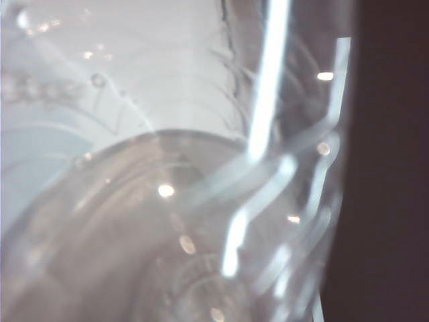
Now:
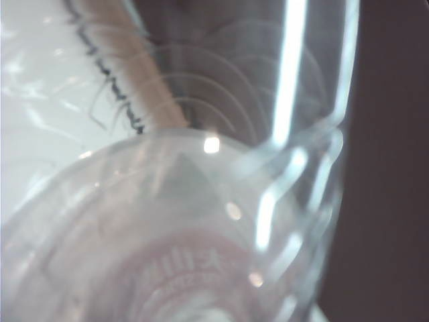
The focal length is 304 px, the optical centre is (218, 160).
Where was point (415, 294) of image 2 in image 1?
out of view
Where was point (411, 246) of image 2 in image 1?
out of view
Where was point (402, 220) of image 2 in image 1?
out of view
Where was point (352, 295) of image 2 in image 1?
out of view
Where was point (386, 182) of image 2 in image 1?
out of view
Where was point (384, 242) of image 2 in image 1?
out of view
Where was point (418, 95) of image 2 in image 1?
out of view
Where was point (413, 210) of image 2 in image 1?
out of view
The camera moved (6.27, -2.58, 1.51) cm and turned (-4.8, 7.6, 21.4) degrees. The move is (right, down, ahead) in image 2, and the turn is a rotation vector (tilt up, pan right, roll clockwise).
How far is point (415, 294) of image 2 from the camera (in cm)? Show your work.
In image 1: out of view, so can't triangulate
Depth by eye ≈ 44.8 cm
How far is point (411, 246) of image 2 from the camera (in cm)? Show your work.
In image 1: out of view, so can't triangulate
Depth by eye ≈ 42.6 cm
